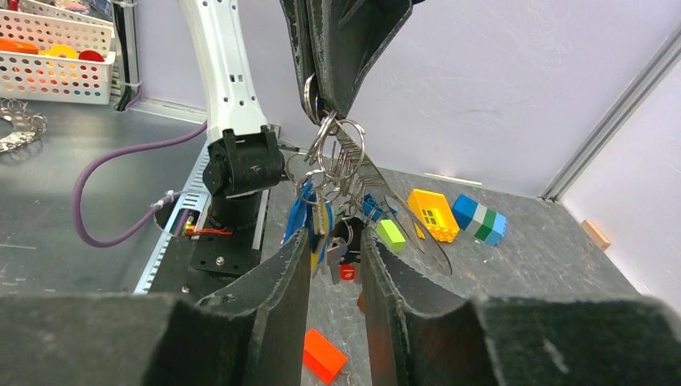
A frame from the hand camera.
### Which lies at a shorter distance from the camera: the surface at (x=467, y=165) or the surface at (x=82, y=289)? Use a full sentence.
Looking at the surface at (x=467, y=165) and the surface at (x=82, y=289), what sits nearer the lens is the surface at (x=82, y=289).

### I'd like the distance from the camera to the surface at (x=176, y=268). Tell me briefly.
The scene depth at the surface at (x=176, y=268) is 41.5 cm.

### Estimate depth: the surface at (x=131, y=356). Use a full sentence.
The estimated depth of the surface at (x=131, y=356) from the camera is 3.0 cm.

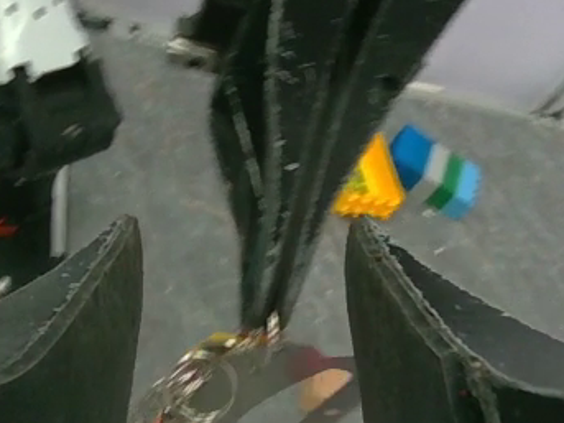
### Which lies at a shorter distance from the camera: the surface at (x=5, y=320) or the surface at (x=535, y=107)? Use a full sentence.
Looking at the surface at (x=5, y=320) and the surface at (x=535, y=107), what sits nearer the lens is the surface at (x=5, y=320).

### I'd like the distance from the camera to the surface at (x=434, y=361). Tell me briefly.
The scene depth at the surface at (x=434, y=361) is 7.9 cm.

### Estimate depth: the surface at (x=428, y=162). Use a full sentence.
The estimated depth of the surface at (x=428, y=162) from the camera is 76.5 cm.

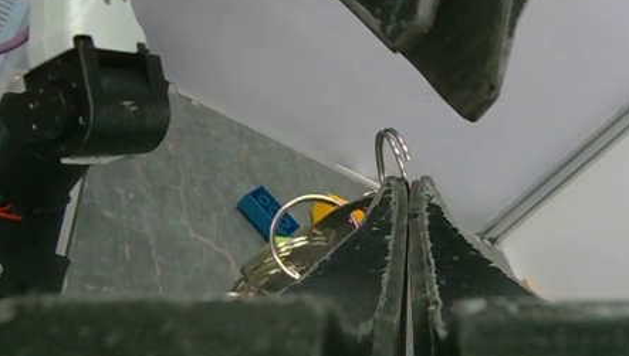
### Which lies at a shorter distance from the camera: the surface at (x=533, y=216) or the surface at (x=119, y=64)? Use a full sentence.
Looking at the surface at (x=533, y=216) and the surface at (x=119, y=64), what sits nearer the lens is the surface at (x=119, y=64).

### I'd like the distance from the camera to the surface at (x=611, y=58). Tell me briefly.
The scene depth at the surface at (x=611, y=58) is 87.4 cm.

### Estimate depth: the surface at (x=200, y=251). Use a full sentence.
The estimated depth of the surface at (x=200, y=251) from the camera is 59.2 cm.

